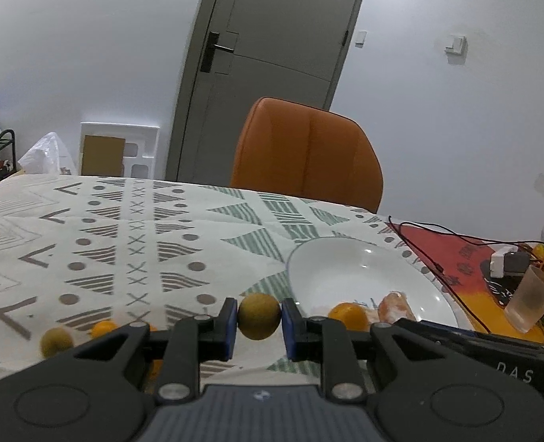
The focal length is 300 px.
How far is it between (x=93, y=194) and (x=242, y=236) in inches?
8.97

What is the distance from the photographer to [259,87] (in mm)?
1552

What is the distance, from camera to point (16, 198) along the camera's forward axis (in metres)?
0.301

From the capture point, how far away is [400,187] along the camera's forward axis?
1.180 m

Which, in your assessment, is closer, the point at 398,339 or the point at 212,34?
the point at 398,339

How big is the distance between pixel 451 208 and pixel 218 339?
106.4 cm

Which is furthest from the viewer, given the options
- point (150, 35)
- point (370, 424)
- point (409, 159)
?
point (150, 35)

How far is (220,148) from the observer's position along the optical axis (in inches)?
65.58

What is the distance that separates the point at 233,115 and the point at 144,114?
0.498 metres

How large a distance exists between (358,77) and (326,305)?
152.9cm

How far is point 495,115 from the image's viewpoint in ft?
2.375

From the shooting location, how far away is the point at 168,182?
0.463 m

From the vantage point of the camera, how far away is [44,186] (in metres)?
0.351

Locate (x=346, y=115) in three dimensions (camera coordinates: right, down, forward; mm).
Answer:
(424, -604, 1574)

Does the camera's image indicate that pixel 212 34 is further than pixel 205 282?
Yes

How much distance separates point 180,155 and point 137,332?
165.4 cm

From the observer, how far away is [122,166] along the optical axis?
4.858 ft

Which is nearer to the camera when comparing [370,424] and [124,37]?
[370,424]

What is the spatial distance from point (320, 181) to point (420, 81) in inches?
28.58

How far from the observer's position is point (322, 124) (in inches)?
32.14

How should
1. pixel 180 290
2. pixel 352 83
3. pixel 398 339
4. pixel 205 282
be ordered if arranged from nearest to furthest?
1. pixel 398 339
2. pixel 180 290
3. pixel 205 282
4. pixel 352 83

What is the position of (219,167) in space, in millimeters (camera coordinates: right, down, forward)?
(-311, -318, 1716)

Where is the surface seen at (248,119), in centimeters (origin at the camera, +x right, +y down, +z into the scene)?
(-5.4, -24.6, 68.3)
